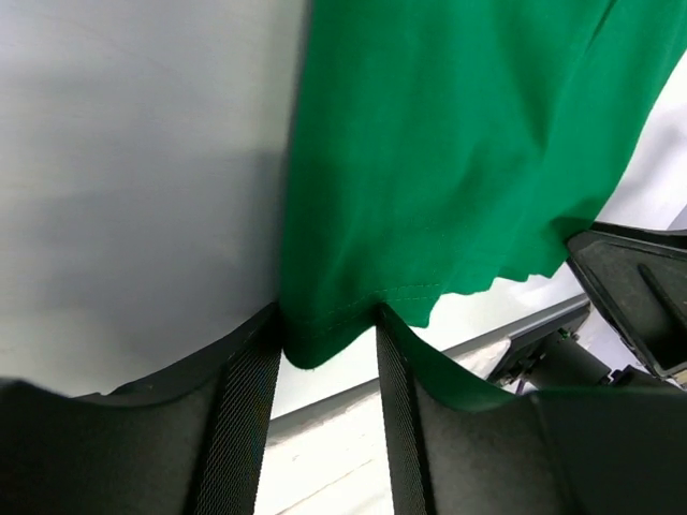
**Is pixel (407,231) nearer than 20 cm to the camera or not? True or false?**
True.

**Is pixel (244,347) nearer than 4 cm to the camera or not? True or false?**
False.

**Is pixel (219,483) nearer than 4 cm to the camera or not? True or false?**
False.

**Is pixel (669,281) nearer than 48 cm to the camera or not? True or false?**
True.

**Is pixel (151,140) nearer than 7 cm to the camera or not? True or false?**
False.

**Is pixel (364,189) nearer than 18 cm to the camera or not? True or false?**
True.

